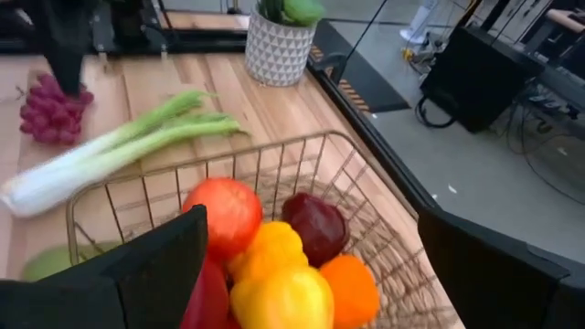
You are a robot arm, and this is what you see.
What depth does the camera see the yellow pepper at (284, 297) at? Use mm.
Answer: 218 mm.
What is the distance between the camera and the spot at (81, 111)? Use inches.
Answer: The spot at (81, 111) sits about 17.5 in away.
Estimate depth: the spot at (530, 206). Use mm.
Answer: 1903 mm from the camera.
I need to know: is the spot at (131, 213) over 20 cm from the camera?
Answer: Yes.
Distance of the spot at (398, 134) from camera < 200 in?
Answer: Yes.
